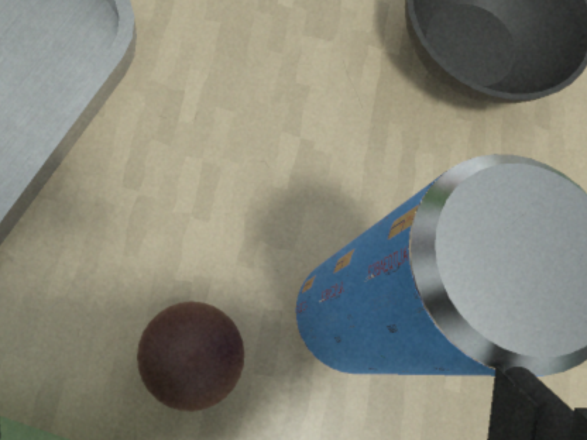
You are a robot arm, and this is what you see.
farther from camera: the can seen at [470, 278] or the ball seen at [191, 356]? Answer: the ball
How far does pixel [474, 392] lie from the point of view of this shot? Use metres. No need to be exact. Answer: 0.26 m
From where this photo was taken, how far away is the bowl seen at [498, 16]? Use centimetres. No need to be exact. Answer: 31 cm
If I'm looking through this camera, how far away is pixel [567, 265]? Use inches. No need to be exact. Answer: 5 in
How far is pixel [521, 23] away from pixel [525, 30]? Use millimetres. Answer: 5 mm
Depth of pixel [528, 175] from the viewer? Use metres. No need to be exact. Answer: 0.14 m
